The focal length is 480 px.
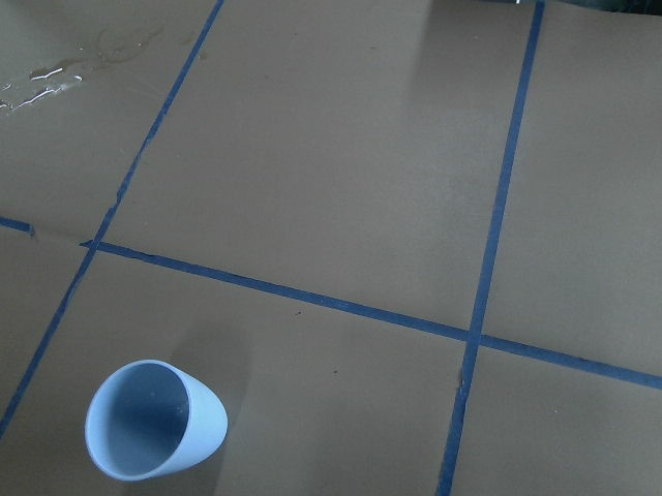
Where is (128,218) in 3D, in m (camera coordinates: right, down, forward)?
(-0.221, -0.030, 0.520)

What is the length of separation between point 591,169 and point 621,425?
23.3cm

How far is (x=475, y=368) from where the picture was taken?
0.407 m

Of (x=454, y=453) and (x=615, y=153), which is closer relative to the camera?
(x=454, y=453)

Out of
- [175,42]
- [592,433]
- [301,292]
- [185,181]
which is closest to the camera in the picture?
[592,433]

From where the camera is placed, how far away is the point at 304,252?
1.551 feet

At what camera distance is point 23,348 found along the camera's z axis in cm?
47.7

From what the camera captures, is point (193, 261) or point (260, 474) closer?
point (260, 474)

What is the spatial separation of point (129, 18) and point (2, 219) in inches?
12.44

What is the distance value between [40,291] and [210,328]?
196mm

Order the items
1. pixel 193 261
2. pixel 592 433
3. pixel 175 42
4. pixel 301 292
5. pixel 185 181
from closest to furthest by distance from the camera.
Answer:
pixel 592 433 → pixel 301 292 → pixel 193 261 → pixel 185 181 → pixel 175 42

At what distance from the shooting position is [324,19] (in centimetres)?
59.4

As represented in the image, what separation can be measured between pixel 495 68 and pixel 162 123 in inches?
15.20

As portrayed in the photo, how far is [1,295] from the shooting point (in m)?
0.505

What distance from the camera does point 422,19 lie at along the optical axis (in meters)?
0.570

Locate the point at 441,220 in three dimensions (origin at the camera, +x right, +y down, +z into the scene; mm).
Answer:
(106, -25, 465)

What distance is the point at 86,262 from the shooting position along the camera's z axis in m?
0.506

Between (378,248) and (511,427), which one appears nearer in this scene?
(511,427)

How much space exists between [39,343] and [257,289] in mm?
226

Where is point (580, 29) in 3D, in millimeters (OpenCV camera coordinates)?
(276, -241, 529)

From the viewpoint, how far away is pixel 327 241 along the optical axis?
47.4 centimetres

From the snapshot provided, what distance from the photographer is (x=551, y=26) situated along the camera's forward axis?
1.758 ft

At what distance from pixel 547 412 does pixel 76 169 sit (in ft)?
1.809
